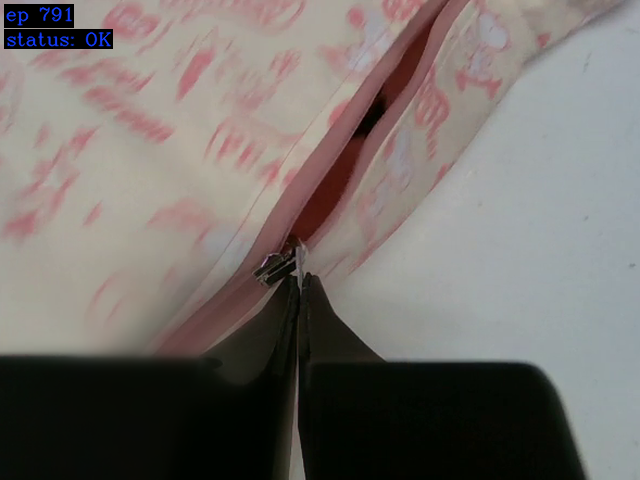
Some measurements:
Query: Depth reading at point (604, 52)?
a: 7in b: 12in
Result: b
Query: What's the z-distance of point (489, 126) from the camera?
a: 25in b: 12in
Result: b
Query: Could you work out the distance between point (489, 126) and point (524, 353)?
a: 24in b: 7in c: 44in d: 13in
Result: b
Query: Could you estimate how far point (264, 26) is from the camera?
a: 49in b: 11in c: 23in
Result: b
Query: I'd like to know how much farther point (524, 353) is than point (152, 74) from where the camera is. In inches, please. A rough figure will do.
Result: 2in
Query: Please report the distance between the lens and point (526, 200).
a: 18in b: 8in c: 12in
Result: c
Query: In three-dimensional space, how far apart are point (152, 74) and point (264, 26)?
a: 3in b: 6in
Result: a
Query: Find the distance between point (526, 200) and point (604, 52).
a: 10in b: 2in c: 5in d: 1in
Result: c
